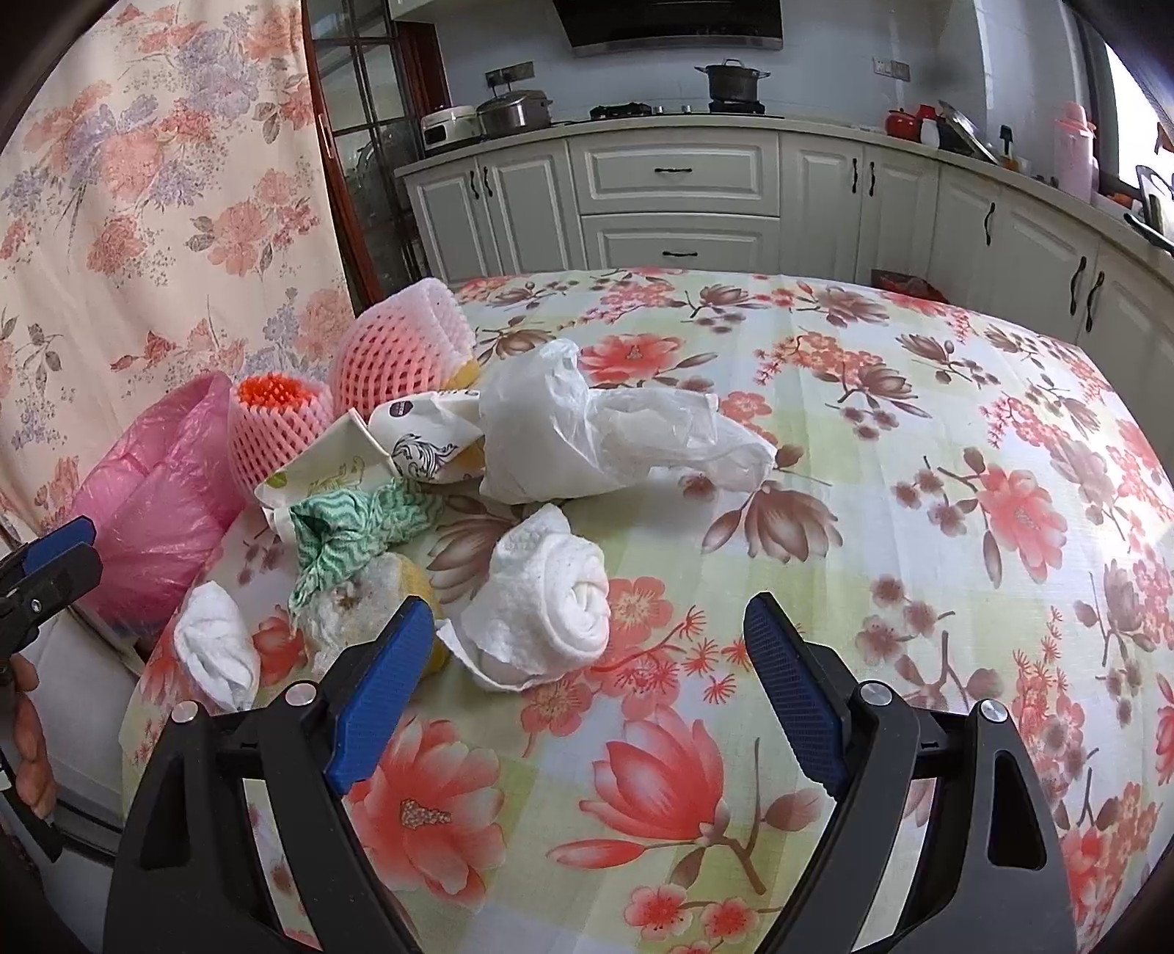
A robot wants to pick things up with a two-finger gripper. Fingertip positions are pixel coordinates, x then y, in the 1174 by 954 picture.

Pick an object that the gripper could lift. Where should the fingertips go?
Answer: [[449, 685], [634, 559]]

